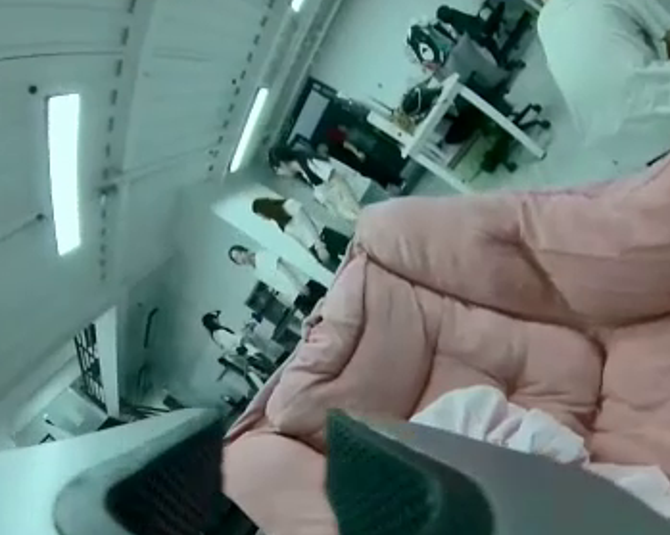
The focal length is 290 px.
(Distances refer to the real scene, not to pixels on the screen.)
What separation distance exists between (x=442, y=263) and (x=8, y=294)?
3.14 meters

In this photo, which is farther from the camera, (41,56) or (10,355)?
(10,355)

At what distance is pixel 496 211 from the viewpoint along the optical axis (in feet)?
1.56

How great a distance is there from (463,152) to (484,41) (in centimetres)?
181.4

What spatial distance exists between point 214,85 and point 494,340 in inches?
146.78

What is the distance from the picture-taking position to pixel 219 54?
2.64 m

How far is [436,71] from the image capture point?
203.0 cm

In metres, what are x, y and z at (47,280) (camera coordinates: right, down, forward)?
(-2.738, 0.121, 1.958)

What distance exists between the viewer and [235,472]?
0.36 m

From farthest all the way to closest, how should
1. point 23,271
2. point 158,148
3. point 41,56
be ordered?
1. point 158,148
2. point 23,271
3. point 41,56

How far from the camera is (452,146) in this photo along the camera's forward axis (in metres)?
2.52

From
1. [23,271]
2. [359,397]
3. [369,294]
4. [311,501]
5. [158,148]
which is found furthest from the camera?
[158,148]

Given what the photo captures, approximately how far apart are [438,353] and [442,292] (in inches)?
4.57

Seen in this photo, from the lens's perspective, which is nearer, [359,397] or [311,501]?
[311,501]

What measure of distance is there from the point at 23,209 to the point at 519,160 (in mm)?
3755

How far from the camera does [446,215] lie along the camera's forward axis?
1.727 feet

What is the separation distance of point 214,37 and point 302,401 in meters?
3.45

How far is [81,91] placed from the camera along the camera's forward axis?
1389 millimetres

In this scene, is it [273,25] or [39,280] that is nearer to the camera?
[39,280]

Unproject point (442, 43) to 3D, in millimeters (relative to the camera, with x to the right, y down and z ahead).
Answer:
(831, -1589, 1792)

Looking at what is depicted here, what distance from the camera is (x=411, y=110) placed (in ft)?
5.81

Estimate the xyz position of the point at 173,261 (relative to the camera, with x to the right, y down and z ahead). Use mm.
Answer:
(-2529, -101, 4119)

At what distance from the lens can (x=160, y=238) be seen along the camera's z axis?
374.1 cm
